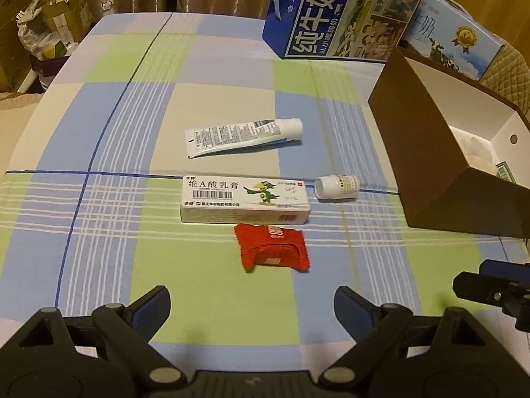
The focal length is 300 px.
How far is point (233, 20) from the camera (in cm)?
54.0
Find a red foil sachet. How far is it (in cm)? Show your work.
Pixel: (271, 247)
Edges: (239, 248), (306, 248)
Span in the image = 306 - 239 = 67 px
Physical span ≈ 6.5 cm
Depth = focal length · physical span / span in the image = 300 · 6.5 / 67 = 29.1 cm
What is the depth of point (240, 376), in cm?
6.0
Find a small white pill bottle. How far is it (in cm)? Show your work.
Pixel: (336, 186)
Edges: (336, 174), (336, 200)
Span in the image = 200 - 174 = 26 px
Physical span ≈ 2.9 cm
Depth = focal length · physical span / span in the image = 300 · 2.9 / 26 = 33.5 cm
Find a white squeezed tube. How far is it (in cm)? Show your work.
Pixel: (242, 137)
Edges: (186, 145), (302, 125)
Span in the image = √((302 - 186)² + (145 - 125)²) = 118 px
Physical span ≈ 14.3 cm
Depth = focal length · physical span / span in the image = 300 · 14.3 / 118 = 36.4 cm
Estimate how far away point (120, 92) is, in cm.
37.1
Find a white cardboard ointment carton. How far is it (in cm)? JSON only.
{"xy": [246, 200], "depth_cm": 28.8}
